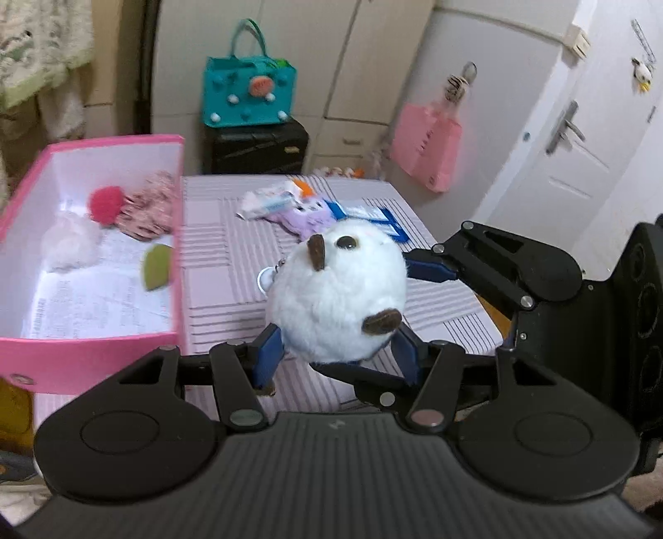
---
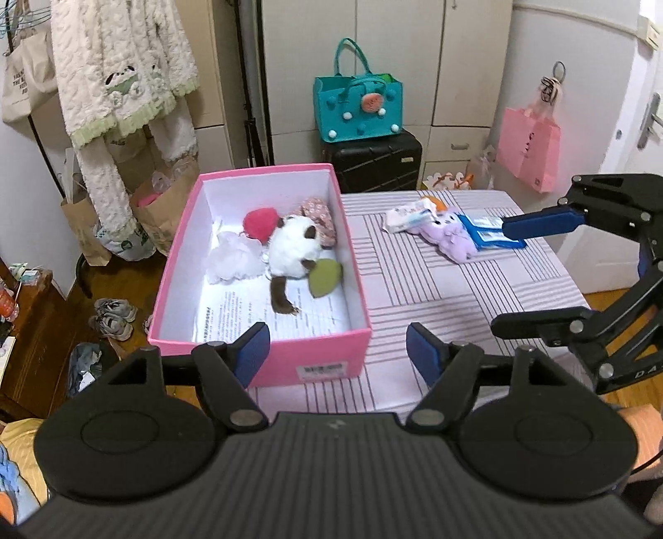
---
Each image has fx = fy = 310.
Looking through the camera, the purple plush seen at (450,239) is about 45.7 cm away.
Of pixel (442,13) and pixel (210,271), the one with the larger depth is pixel (442,13).
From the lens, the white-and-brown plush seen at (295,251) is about 39.1 cm away.
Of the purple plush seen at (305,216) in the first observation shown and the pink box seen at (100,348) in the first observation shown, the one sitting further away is the purple plush.
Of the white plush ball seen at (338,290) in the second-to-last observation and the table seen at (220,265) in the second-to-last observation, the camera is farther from the table.
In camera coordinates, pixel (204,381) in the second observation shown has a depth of 7.5 cm.
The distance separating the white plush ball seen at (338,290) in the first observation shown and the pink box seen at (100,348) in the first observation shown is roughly 16.4 cm.
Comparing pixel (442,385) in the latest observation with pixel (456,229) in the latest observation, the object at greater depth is pixel (456,229) in the latest observation.
